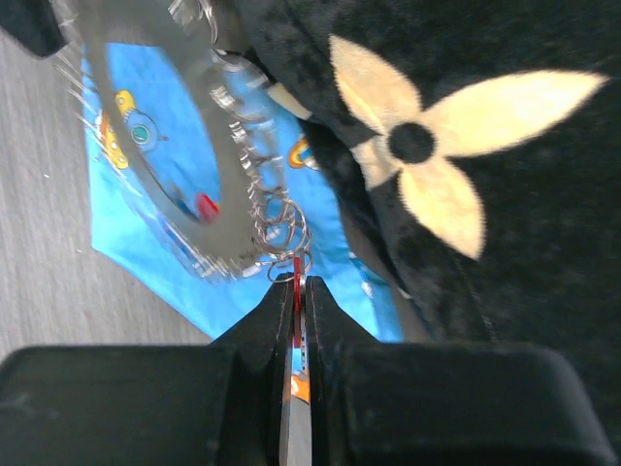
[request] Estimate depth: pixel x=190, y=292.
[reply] 28.0 cm
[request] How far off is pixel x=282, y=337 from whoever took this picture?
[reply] 9.2 cm
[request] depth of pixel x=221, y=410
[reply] 4.0 cm
